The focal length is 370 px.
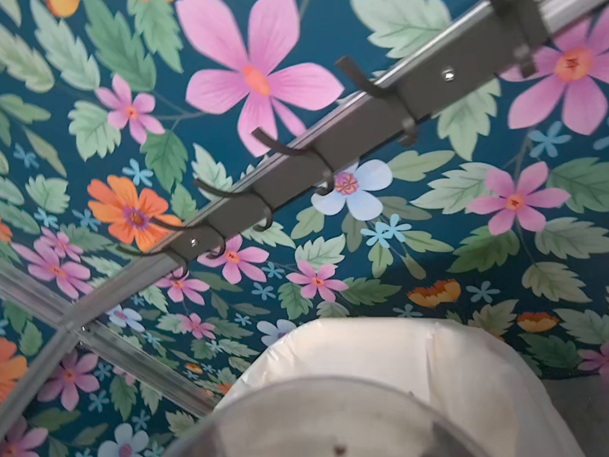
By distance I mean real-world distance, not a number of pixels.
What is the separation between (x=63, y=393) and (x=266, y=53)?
0.67m

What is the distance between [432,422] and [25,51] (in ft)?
1.45

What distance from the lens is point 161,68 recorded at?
0.33 metres

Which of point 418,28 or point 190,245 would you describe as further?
point 190,245

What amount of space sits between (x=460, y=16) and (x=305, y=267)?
0.952 feet

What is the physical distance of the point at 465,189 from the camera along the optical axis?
0.32 m

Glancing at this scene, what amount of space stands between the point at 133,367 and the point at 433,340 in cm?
68.2

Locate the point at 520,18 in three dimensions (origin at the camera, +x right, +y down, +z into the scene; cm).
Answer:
(11.4, -10.3, 19.6)

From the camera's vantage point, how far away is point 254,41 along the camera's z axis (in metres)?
0.29

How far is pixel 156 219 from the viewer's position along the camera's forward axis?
1.496ft

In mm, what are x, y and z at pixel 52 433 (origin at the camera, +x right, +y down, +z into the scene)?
(-425, 324, 640)

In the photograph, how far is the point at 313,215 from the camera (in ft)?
1.28

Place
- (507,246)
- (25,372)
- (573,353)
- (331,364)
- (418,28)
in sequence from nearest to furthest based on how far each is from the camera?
1. (418,28)
2. (331,364)
3. (507,246)
4. (573,353)
5. (25,372)

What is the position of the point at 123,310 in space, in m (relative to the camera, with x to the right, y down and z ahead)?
(-0.309, 0.133, 0.652)

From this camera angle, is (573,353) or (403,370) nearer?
(403,370)

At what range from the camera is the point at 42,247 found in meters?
0.58

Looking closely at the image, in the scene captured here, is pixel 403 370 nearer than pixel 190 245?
Yes

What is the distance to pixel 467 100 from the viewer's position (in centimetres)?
27.5

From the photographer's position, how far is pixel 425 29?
0.25 metres

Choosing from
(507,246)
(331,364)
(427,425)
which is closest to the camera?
(427,425)

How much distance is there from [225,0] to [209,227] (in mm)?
190

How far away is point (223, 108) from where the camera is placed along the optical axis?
1.095 feet

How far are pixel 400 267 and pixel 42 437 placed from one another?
2.135 ft
